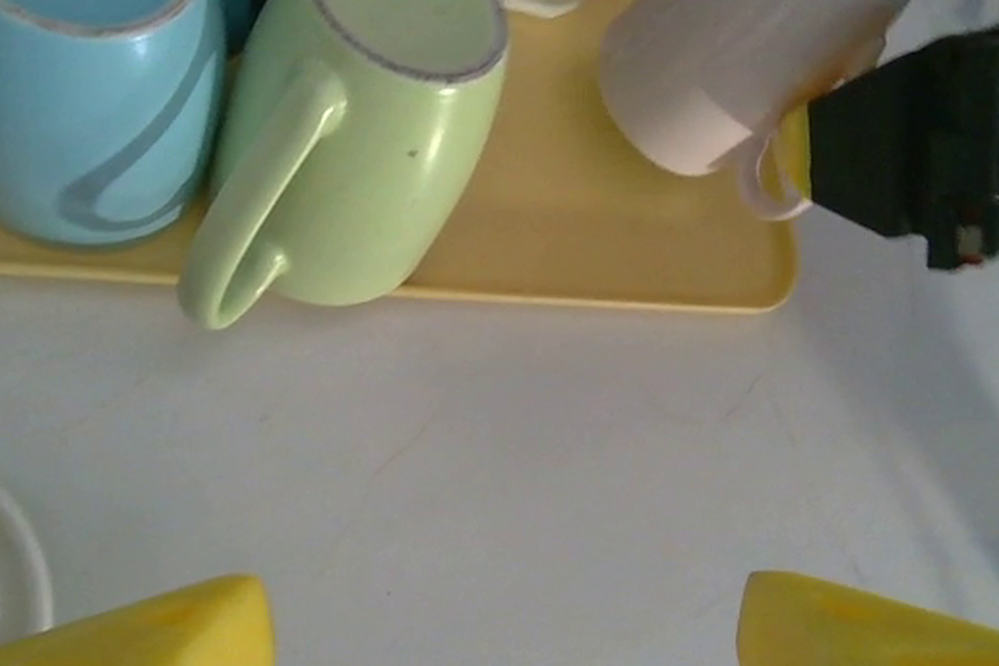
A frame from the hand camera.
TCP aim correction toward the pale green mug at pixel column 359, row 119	left: 1.5 in / up: 1.4 in
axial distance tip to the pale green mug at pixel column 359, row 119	5.1 in
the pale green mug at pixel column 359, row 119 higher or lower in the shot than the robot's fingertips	higher
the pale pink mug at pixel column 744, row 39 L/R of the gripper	right
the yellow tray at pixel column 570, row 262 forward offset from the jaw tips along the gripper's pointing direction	9.7 in
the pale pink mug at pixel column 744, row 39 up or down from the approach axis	up
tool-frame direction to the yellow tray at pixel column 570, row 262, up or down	down
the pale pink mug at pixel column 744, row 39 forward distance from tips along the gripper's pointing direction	8.5 in
